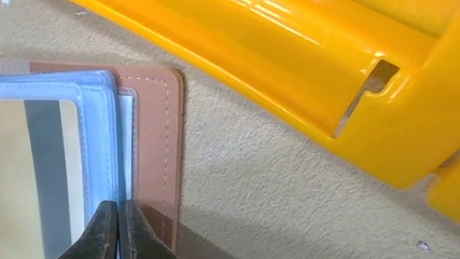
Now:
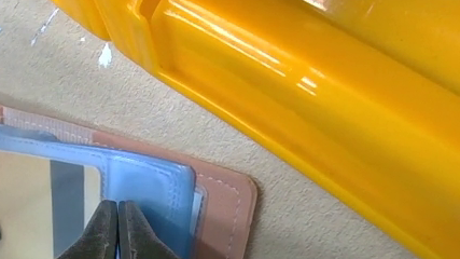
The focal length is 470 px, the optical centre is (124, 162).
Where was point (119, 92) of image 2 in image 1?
[20, 25]
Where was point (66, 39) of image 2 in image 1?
out of view
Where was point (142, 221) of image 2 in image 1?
on the gripper
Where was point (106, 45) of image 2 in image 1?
out of view
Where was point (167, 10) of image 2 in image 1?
out of view
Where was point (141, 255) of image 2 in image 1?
on the gripper
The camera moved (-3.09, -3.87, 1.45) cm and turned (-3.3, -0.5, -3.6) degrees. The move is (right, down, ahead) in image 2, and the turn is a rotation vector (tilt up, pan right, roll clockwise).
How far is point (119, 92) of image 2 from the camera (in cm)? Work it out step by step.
Same point in image 1: (20, 25)
Lens distortion: small
Without the rotation = (20, 25) rotated by (3.3, 0.5, 3.6) degrees = (32, -11)
Parallax in y = -11 - 92 = -103 px
Pixels from centre = -11 - 162 = -173 px
Depth = (focal length * move down - pixels from centre * move ahead) / parallax = (470 * (-3.87) - (-173) * 1.45) / (-103) = (-1818.9 - (-250.85)) / (-103) = -1568.05 / (-103) = 15.2 cm
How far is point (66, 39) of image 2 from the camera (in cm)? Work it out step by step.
Same point in image 1: out of view, so can't triangulate
Depth ~ 16.0 cm
